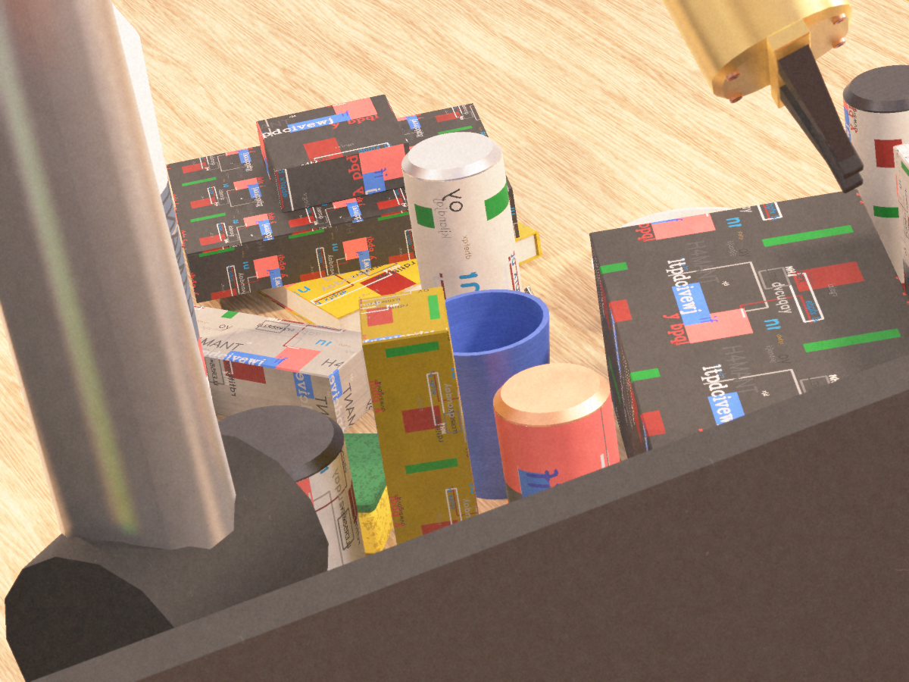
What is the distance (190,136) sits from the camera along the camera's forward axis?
2.109m

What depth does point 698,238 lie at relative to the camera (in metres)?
1.656

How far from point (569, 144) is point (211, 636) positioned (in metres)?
1.063

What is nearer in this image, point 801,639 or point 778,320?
point 801,639

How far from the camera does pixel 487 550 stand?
3.305 ft

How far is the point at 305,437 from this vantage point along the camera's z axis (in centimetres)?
151.0

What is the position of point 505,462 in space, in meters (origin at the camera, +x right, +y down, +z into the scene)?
(0.023, 0.055, 1.476)

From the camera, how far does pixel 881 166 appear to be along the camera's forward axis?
1.703 meters

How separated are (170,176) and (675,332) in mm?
470

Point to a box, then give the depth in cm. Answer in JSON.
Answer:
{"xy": [333, 153], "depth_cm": 186.9}

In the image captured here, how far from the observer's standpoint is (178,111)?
7.046 feet

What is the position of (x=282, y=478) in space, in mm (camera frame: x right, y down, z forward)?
(-73, 58, 1390)

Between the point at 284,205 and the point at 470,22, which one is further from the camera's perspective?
the point at 470,22

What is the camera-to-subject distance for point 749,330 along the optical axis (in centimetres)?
156.3

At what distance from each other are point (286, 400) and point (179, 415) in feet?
1.372

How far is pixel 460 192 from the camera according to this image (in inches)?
66.60

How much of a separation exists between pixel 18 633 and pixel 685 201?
67.3 centimetres

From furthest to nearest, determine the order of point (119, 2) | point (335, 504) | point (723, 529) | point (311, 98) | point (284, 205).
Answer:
1. point (119, 2)
2. point (311, 98)
3. point (284, 205)
4. point (335, 504)
5. point (723, 529)
